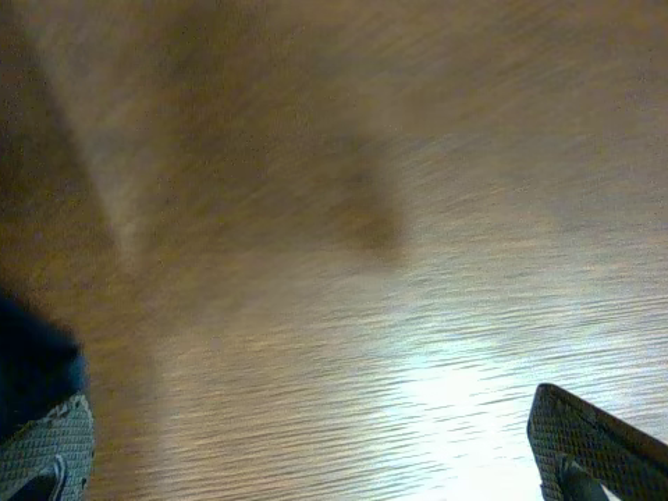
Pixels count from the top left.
The estimated depth of the spot at pixel (273, 252) from the camera is 11.5 centimetres.
From the viewpoint of this photo, the spot at pixel (56, 256) is 10.2 centimetres away.
From the viewpoint of this photo, the spot at pixel (565, 269) is 13.7 centimetres away.
The estimated distance from the spot at pixel (377, 418) to the spot at pixel (85, 127) is 11.1 centimetres.
The spot at pixel (409, 142) is at a depth of 11.5 centimetres.
